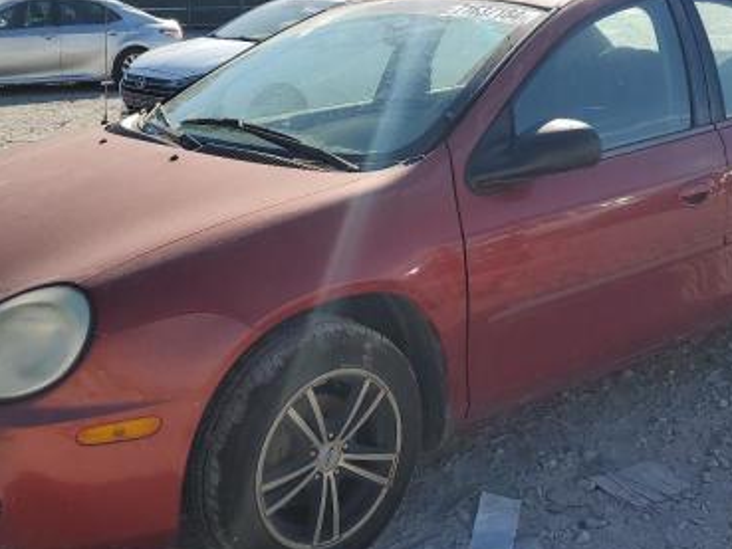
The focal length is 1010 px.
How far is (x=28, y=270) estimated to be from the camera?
102 inches

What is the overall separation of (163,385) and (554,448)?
5.61 ft

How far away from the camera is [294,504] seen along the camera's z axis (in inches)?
110

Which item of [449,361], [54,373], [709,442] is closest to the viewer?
[54,373]

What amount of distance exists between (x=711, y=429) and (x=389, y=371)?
5.25 feet

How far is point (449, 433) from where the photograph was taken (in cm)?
313

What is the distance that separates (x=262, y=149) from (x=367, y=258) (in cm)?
65

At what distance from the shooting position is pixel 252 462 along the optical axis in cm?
261

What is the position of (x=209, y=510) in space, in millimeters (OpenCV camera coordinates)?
(-400, 603, 2600)

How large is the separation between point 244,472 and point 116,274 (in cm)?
60

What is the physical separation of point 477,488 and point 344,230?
1129 millimetres

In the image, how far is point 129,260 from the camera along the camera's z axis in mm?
2569

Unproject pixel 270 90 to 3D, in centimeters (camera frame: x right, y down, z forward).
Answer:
(-35, -67, 369)

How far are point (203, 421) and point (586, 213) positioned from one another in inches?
56.1

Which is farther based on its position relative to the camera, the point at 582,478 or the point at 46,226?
the point at 582,478

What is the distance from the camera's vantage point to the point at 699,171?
142 inches

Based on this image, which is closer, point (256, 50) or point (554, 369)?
point (554, 369)

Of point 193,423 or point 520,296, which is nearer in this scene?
point 193,423

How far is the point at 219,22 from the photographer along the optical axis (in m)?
32.8

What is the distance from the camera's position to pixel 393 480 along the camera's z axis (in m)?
2.97

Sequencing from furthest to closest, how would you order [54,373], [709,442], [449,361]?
[709,442], [449,361], [54,373]

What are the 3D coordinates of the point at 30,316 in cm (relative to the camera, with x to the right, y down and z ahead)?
(-82, 10, 248)

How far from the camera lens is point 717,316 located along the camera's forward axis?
12.8ft
